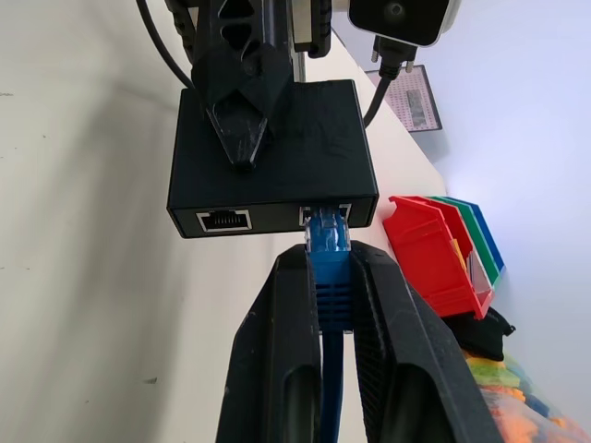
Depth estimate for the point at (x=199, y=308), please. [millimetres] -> ~214 mm
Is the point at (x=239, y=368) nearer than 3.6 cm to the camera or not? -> no
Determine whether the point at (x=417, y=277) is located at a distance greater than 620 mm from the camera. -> no
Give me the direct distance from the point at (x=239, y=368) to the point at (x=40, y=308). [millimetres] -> ~133 mm
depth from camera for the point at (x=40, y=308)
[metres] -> ~0.152 m
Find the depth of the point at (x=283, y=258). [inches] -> ~3.3 in
